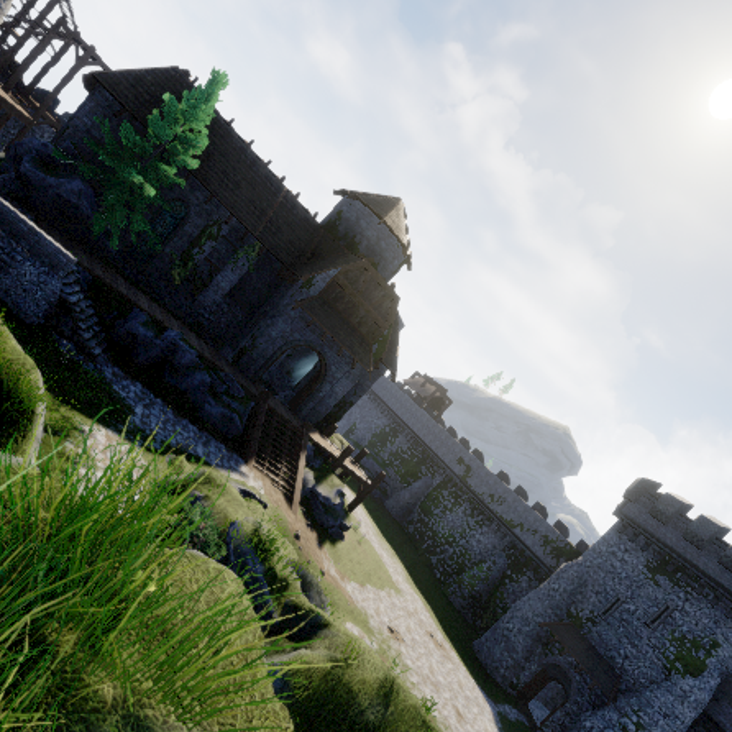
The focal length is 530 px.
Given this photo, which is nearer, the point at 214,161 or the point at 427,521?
the point at 214,161

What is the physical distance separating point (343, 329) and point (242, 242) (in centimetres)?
717

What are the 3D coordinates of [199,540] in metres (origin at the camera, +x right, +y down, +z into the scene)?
(-4.27, 4.50, 13.03)

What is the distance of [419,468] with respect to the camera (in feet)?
186

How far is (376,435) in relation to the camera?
65522 mm

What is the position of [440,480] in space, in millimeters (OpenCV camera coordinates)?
(7740, 11948, 53438)

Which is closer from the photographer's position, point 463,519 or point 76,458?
point 76,458

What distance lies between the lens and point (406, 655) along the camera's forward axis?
24.3 m

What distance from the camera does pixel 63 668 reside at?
1.83 metres

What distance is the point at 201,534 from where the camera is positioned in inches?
508

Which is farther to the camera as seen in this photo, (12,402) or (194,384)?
(194,384)

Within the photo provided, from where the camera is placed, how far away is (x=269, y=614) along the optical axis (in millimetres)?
11339

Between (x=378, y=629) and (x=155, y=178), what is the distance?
23424mm

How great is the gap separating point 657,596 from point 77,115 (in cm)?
4034

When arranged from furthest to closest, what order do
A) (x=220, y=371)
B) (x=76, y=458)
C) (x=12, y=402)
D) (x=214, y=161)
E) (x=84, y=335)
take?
(x=214, y=161) → (x=220, y=371) → (x=84, y=335) → (x=76, y=458) → (x=12, y=402)

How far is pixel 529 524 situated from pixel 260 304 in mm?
28576

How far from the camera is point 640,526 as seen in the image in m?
33.8

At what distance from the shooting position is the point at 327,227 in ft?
108

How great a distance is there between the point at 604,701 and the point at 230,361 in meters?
29.2

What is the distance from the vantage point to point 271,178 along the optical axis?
3027 centimetres

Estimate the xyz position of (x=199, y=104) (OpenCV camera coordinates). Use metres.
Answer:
(-7.12, -11.03, 23.95)

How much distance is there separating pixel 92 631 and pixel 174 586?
858 millimetres

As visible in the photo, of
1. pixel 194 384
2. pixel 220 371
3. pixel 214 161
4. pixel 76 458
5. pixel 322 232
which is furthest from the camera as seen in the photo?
pixel 322 232
